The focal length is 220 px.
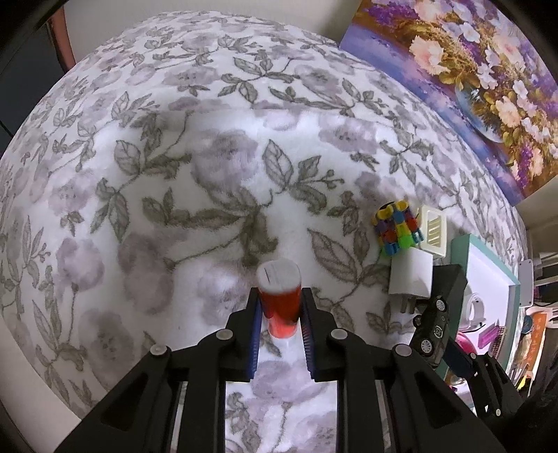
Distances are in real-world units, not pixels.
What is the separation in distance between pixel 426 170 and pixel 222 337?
0.290 metres

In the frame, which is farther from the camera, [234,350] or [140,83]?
[140,83]

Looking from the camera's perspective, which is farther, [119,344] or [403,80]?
[403,80]

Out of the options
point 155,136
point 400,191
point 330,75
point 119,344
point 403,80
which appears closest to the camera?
point 119,344

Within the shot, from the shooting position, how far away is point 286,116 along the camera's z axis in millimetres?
181

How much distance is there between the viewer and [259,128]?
0.595 ft

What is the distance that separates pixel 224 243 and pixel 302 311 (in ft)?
0.261

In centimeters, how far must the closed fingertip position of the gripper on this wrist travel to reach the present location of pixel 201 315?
5.9

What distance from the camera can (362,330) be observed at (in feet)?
0.528

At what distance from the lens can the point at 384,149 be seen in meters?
0.213

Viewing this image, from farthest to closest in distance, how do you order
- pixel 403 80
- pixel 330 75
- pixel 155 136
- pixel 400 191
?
pixel 403 80
pixel 330 75
pixel 400 191
pixel 155 136

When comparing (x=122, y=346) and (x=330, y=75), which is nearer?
(x=122, y=346)

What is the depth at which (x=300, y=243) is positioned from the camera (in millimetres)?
167

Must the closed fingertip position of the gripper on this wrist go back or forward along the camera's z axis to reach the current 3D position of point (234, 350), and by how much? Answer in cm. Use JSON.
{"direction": "back", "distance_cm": 5.8}

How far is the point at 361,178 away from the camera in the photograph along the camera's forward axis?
0.195m

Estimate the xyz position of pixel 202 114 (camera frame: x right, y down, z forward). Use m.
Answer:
(-0.072, -0.119, 0.168)

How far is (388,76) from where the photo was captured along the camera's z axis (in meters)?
0.273

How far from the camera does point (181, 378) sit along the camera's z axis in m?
0.063

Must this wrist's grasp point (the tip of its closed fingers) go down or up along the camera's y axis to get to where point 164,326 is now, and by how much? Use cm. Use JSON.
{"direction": "down", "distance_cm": 2.9}

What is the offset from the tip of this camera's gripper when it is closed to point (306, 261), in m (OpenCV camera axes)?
(0.022, -0.018, 0.034)

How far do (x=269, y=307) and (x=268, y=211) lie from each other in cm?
8.5

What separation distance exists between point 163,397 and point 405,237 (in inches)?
7.11

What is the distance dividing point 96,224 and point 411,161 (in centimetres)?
34.6

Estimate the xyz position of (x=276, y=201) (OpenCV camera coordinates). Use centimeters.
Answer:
(-0.2, -3.0, 17.1)

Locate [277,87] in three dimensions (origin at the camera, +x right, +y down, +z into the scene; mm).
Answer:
(0, -179, 206)

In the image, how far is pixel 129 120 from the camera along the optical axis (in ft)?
0.523

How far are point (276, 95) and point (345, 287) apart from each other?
0.696ft
